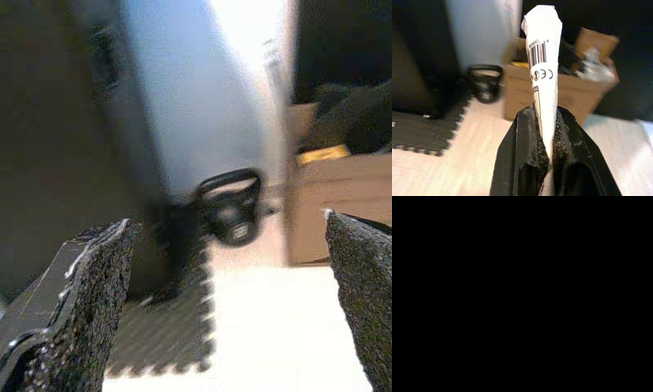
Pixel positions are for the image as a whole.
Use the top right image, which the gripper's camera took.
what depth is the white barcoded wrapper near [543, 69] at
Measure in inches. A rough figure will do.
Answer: about 3 in
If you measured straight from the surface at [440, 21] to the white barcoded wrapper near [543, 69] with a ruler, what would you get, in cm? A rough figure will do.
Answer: about 90 cm
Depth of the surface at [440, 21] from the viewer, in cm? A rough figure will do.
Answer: about 80 cm
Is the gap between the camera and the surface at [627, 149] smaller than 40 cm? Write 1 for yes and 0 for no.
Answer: 0
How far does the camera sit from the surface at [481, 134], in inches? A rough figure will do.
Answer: about 34 in
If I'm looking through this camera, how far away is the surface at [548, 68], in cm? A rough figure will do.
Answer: about 8 cm
